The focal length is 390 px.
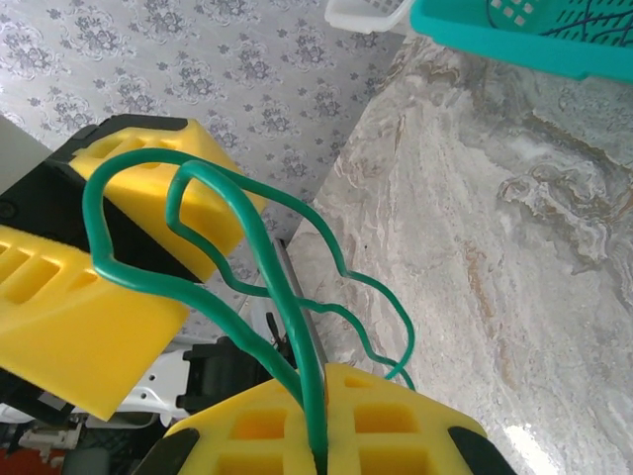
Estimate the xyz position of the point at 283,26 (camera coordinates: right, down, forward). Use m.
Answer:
(-0.049, -0.299, 0.543)

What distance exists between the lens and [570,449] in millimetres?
229

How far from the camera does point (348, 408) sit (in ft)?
0.229

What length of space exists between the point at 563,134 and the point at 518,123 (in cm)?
4.5

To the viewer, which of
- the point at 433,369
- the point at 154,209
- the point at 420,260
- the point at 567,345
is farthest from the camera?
the point at 420,260

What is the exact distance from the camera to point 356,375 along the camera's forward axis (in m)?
0.083

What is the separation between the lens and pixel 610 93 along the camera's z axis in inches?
10.57

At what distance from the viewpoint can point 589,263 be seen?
0.817ft

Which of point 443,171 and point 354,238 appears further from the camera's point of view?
point 354,238

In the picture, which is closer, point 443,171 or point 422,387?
point 422,387

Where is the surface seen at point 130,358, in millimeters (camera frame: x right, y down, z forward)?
(-39, 25, 79)

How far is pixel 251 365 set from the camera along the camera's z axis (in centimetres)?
41.7

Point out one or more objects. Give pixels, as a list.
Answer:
- green cable (248, 228)

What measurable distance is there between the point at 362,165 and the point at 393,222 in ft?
0.411

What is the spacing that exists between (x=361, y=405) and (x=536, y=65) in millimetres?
209

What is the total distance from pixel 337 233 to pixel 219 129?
248 mm

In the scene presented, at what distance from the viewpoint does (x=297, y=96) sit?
599 millimetres

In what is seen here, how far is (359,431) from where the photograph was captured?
7.1cm
